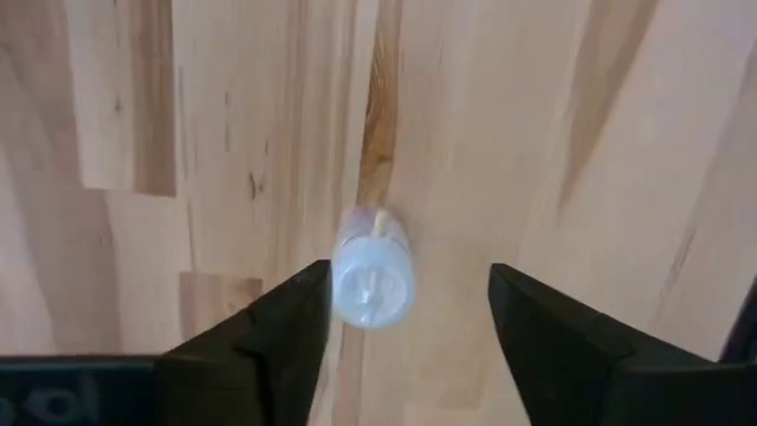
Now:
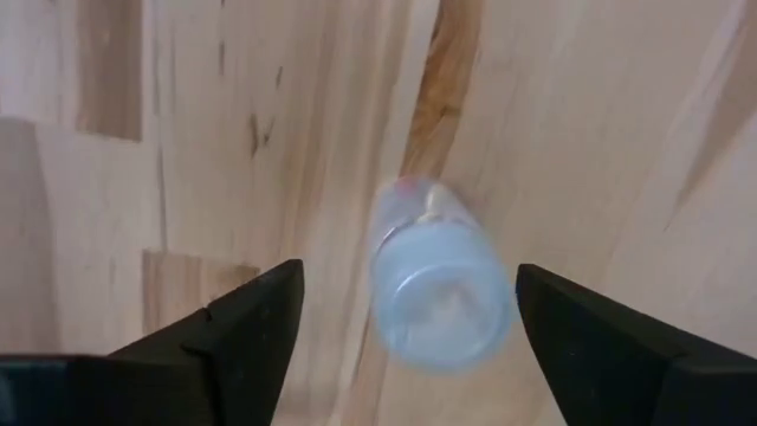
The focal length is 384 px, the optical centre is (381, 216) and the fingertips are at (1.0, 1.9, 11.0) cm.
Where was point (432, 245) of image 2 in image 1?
[371, 249]
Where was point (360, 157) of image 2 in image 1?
[326, 195]
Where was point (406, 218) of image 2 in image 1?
[359, 230]
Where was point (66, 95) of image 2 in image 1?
[127, 170]
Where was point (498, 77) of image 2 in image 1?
[415, 134]
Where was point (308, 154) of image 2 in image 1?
[290, 196]
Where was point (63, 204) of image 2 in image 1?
[124, 243]
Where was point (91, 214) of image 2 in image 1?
[143, 249]
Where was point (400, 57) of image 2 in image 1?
[346, 128]
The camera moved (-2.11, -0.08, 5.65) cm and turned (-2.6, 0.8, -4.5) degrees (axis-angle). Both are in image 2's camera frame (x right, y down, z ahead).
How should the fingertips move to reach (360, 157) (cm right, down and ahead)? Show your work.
Same point in image 1: (326, 195)
Lens distortion: small
With the camera's turn undone = (326, 195) rotated by (2.6, -0.8, 4.5) degrees = (323, 173)
Shift in x = 323 - 360 = -37 px
Pixels from centre = 323 - 381 = -58 px
Depth = (focal length · move right - pixels from centre · move ahead) / shift = (384 · (-2.11) - (-58) · 5.65) / (-37) = (-810.24 - (-327.7)) / (-37) = -482.54 / (-37) = 13.0 cm
Right of the camera = (x - centre x) · depth / focal length = (360 - 381) · 13.0 / 384 = -0.7 cm
Down from the camera = (y - centre y) · depth / focal length = (157 - 216) · 13.0 / 384 = -2.0 cm
Offset = (right, down, depth) - fingertips = (-0.7, -2.0, 13.0) - (1.0, 1.9, 11.0) = (-1.7, -3.9, 2.0) cm
Between the fingers? no
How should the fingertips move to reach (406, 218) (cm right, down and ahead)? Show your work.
Same point in image 1: (359, 230)
Lens distortion: small
With the camera's turn undone = (359, 230) rotated by (2.6, -0.8, 4.5) degrees = (353, 211)
Shift in x = 353 - 406 = -53 px
Pixels from centre = 353 - 381 = -28 px
Depth = (focal length · move right - pixels from centre · move ahead) / shift = (384 · (-2.11) - (-28) · 5.65) / (-53) = (-810.24 - (-158.2)) / (-53) = -652.04 / (-53) = 12.3 cm
Right of the camera = (x - centre x) · depth / focal length = (406 - 381) · 12.3 / 384 = 0.8 cm
Down from the camera = (y - centre y) · depth / focal length = (218 - 216) · 12.3 / 384 = 0.1 cm
Offset = (right, down, depth) - fingertips = (0.8, 0.1, 12.3) - (1.0, 1.9, 11.0) = (-0.2, -1.8, 1.3) cm
Between the fingers? no
